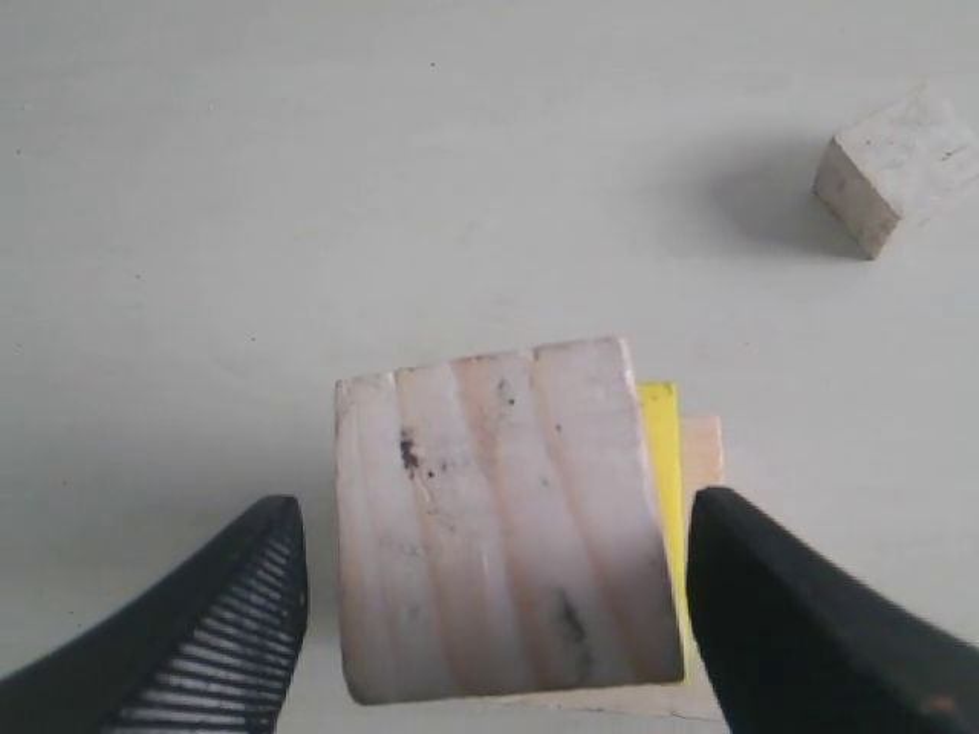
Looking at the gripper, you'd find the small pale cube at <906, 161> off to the right in this shot.
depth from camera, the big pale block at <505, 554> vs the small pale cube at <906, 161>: closer
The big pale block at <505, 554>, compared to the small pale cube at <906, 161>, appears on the left side in the image.
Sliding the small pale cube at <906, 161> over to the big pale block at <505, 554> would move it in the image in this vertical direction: down.
